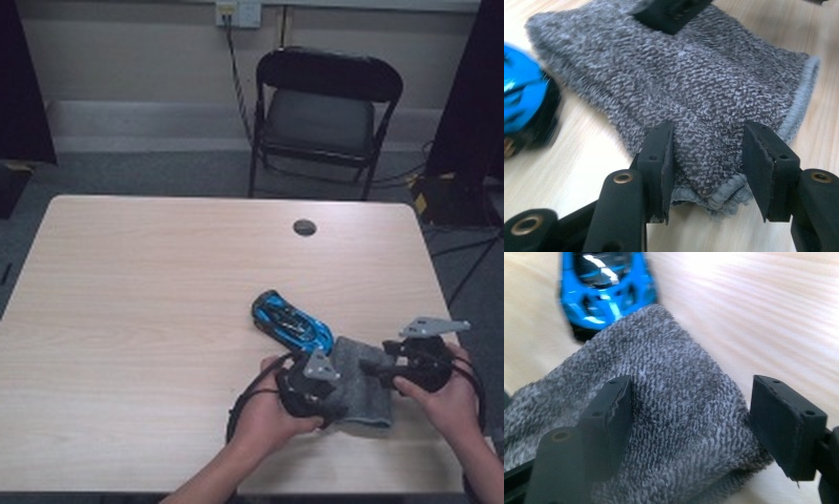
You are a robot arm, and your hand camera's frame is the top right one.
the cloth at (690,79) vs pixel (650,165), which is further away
the cloth at (690,79)
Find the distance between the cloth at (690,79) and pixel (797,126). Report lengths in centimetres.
About 5.8 cm apart.
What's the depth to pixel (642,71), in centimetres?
Somewhere near 10.2 cm.
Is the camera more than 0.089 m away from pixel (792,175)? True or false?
false
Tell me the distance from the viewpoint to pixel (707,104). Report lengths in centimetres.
Looks like 9.8 cm.
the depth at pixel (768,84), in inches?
Maybe 4.4 in.
